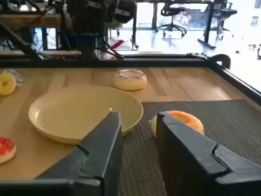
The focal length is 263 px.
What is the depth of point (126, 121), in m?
0.453
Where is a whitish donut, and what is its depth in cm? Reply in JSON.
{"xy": [131, 79], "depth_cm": 62.6}
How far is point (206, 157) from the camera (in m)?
0.067
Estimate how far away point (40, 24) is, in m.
1.842
